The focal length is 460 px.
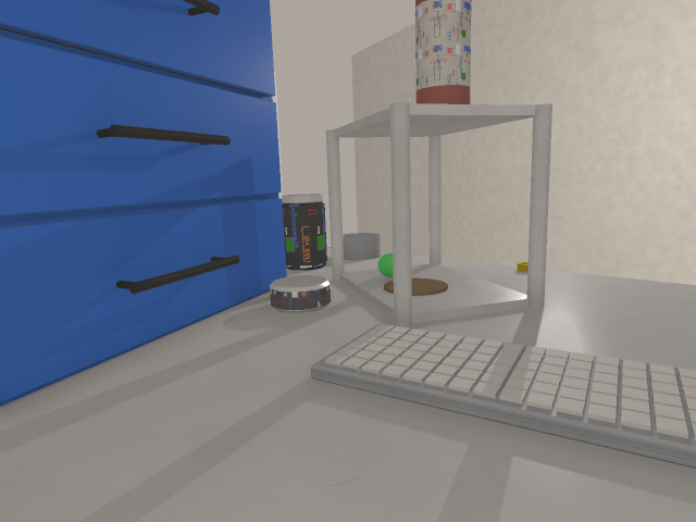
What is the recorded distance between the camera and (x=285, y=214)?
891 mm

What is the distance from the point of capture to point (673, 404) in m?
0.313

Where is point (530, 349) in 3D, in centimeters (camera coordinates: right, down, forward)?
(16.5, 8.0, 41.7)

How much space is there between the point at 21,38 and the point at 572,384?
525 mm

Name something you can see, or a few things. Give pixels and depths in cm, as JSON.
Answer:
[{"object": "coaster", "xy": [421, 286], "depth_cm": 67.1}, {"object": "jar", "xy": [305, 232], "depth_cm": 88.5}, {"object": "can", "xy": [300, 294], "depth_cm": 61.0}]

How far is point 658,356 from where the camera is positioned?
434mm

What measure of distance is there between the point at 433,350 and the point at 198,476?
0.227m

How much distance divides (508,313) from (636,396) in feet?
0.844

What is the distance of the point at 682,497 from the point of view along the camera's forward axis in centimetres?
24.8

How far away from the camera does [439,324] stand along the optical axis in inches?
21.59

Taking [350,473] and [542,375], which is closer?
[350,473]

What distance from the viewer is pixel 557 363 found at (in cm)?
38.5

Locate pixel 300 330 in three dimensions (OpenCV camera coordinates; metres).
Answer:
(-0.056, 0.082, 0.547)

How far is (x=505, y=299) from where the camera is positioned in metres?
0.602

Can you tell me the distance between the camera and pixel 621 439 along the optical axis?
0.288m

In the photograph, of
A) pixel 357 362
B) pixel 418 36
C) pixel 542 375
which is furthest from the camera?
pixel 418 36

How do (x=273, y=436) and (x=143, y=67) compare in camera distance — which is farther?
(x=143, y=67)

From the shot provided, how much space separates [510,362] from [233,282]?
0.391 metres
